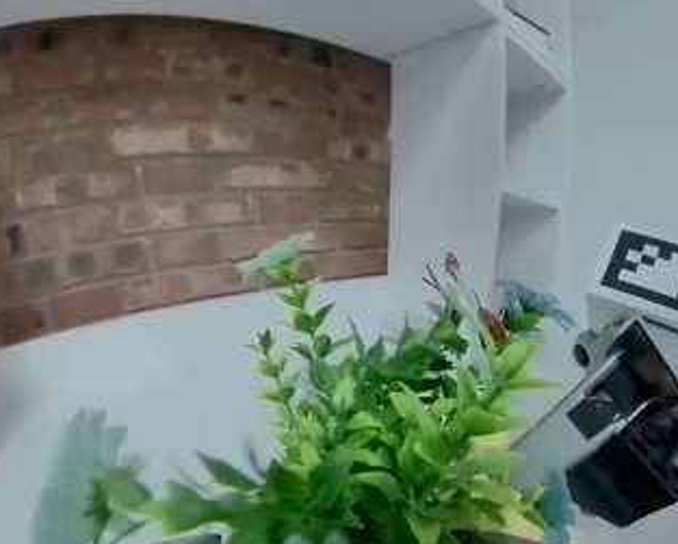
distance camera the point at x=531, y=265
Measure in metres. 0.698 m
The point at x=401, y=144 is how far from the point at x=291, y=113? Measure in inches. 8.2 in
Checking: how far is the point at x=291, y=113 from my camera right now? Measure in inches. 24.3 in
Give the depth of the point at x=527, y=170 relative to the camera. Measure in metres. 0.697 m
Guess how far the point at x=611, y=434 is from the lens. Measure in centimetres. 12.2 cm
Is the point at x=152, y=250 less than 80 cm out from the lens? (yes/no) Yes
